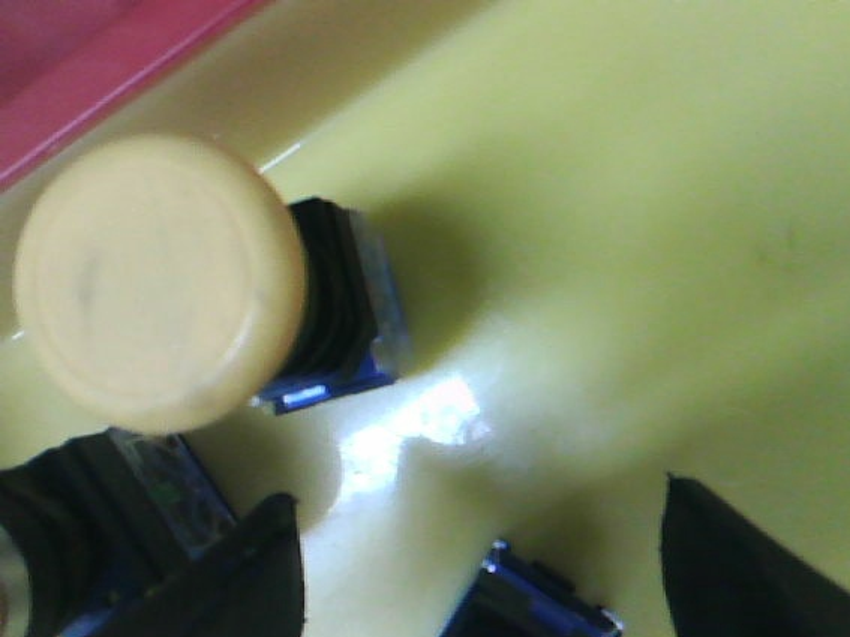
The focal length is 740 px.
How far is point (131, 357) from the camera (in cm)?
9.4
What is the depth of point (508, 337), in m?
0.163
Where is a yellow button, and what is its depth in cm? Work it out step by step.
Position in the image: (161, 270)
Endpoints: (62, 174), (259, 389)
Size in the image = √((259 - 62)² + (389 - 174)²) = 292 px
True size ≈ 3.7 cm
Depth = focal length × true size / size in the image = 740 × 3.7 / 292 = 9.4 cm
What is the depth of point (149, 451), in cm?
15.7
